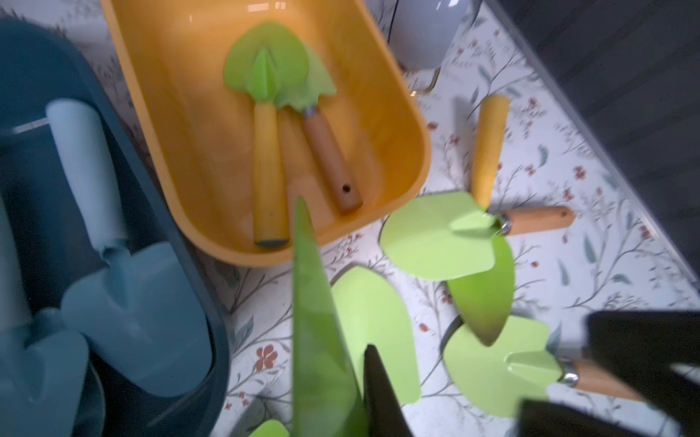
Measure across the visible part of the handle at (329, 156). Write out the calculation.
Physical size ≈ 8.9 cm
Edge pixels: (307, 107), (353, 210)
Apparent size = √((353 - 307)² + (210 - 107)²) = 113 px
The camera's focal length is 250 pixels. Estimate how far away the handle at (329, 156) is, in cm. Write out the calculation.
Depth = focal length · physical size / apparent size = 250 · 8.9 / 113 = 19.7 cm
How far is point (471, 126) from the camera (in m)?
0.264
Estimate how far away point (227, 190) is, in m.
0.193
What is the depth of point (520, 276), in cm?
23.3
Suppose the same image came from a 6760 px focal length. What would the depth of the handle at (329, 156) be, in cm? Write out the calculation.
Depth = focal length · physical size / apparent size = 6760 · 8.9 / 113 = 532.4 cm
